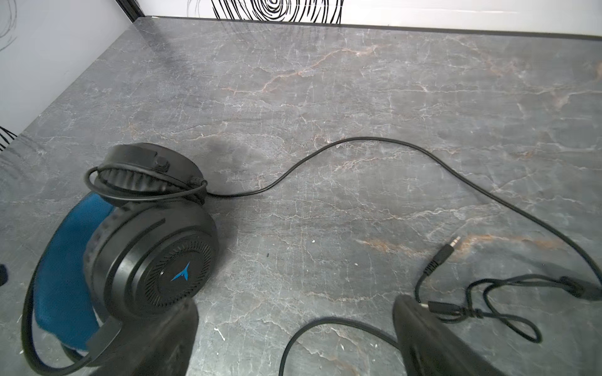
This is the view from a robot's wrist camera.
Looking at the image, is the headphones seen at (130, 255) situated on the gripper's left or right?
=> left
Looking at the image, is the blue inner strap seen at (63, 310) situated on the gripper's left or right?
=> left
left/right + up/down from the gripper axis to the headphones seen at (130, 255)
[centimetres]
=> 11.8 left, 2.3 down
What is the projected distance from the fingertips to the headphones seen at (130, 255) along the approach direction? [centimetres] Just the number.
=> 5.5
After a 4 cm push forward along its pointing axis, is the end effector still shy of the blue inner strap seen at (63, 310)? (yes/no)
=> yes
